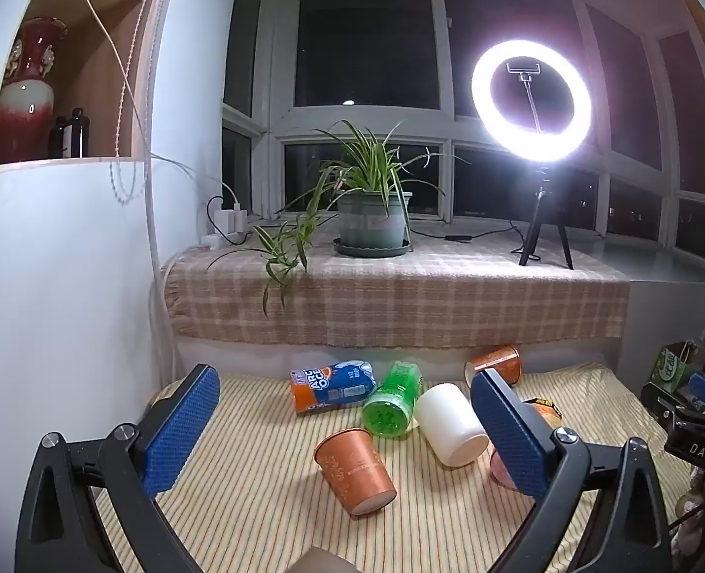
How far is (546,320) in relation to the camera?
477 millimetres

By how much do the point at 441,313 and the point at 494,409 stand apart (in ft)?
1.315

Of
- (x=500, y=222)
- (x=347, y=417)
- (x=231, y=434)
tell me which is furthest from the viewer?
(x=500, y=222)

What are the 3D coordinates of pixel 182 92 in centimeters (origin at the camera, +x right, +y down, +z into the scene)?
(-34.7, -40.0, 45.7)

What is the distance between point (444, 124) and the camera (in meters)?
1.046

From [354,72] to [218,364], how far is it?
1.162m

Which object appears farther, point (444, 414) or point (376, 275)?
point (376, 275)

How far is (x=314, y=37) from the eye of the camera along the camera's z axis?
954mm

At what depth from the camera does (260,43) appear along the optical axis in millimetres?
900

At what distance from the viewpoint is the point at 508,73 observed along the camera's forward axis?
44.0cm

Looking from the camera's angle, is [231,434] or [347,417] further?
[347,417]

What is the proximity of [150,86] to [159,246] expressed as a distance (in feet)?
0.996

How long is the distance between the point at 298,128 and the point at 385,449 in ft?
3.693

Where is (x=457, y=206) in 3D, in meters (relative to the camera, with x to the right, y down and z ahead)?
(0.441, -0.333, 1.184)

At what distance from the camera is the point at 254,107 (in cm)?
100.0

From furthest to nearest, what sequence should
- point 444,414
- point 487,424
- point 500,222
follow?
point 500,222
point 444,414
point 487,424

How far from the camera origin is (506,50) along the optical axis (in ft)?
1.357

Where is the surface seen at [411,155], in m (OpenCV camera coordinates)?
(0.243, -0.530, 1.136)

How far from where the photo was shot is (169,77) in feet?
1.315

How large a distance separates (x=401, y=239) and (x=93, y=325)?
0.554 metres

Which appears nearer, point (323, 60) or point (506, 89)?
point (506, 89)

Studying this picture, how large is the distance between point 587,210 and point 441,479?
1.519 metres

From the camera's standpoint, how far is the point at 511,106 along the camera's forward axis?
1.533ft
